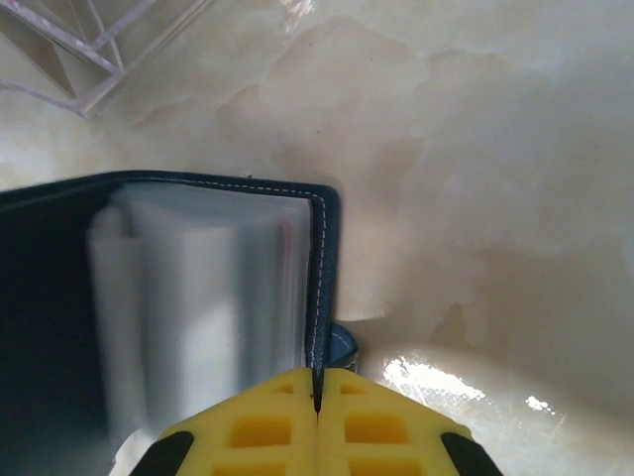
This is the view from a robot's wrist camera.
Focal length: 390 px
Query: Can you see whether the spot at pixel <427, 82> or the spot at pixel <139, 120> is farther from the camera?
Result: Comparing the spot at pixel <427, 82> with the spot at pixel <139, 120>, the object at greater depth is the spot at pixel <139, 120>.
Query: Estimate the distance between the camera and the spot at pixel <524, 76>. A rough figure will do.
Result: From the viewpoint of this photo, the spot at pixel <524, 76> is 88 mm away.
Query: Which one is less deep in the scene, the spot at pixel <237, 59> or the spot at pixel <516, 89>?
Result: Of the spot at pixel <237, 59> and the spot at pixel <516, 89>, nearest the camera position is the spot at pixel <516, 89>.
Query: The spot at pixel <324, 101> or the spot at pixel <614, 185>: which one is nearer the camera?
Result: Looking at the spot at pixel <324, 101> and the spot at pixel <614, 185>, the camera sits closer to the spot at pixel <614, 185>.
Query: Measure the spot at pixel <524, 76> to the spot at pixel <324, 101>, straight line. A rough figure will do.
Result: The spot at pixel <324, 101> lies at a distance from the spot at pixel <524, 76> of about 51 mm.
